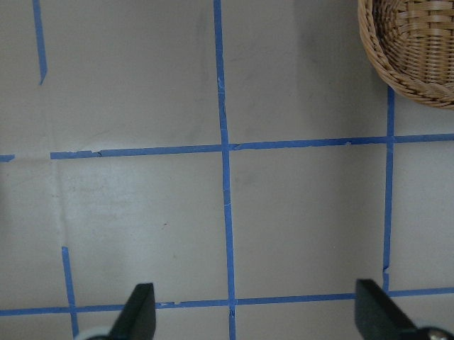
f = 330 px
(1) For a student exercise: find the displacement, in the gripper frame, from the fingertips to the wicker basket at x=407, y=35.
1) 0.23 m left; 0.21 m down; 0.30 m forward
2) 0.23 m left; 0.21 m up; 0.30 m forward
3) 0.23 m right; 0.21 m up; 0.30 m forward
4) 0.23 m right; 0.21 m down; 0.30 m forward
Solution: 3
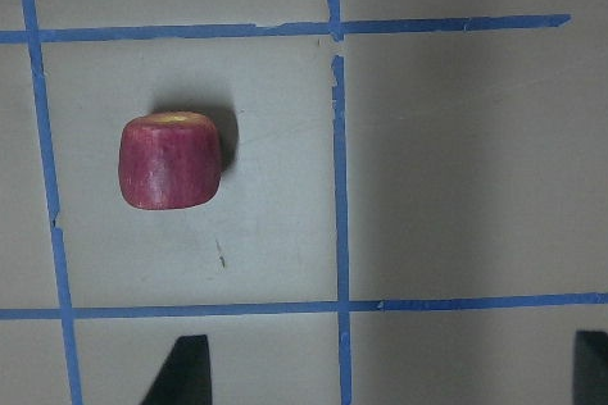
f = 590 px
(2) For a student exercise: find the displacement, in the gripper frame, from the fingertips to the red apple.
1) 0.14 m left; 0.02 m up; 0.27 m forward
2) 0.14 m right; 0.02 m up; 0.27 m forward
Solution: 1
